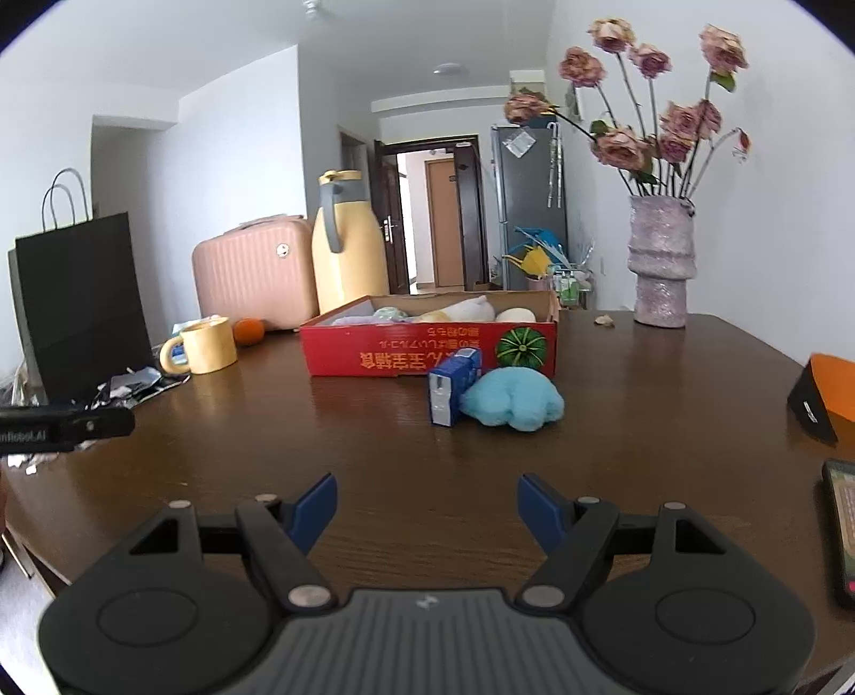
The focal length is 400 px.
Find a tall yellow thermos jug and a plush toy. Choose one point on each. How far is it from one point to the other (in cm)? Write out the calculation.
Tall yellow thermos jug: pixel (348, 252), depth ~ 67.5 cm
Plush toy: pixel (518, 396), depth ~ 34.5 cm
Offset across the image ~ 33.2 cm
Depth offset = 67.5 - 34.5 = 33.0 cm
Total distance = sqrt(offset across the image**2 + depth offset**2) = sqrt(33.2**2 + 33.0**2) = 46.8 cm
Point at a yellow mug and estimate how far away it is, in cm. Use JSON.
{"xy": [209, 341], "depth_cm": 59.7}
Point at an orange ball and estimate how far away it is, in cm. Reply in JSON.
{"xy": [247, 331], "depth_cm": 73.5}
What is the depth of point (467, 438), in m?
0.344
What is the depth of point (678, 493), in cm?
23.7
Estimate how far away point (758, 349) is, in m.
0.491
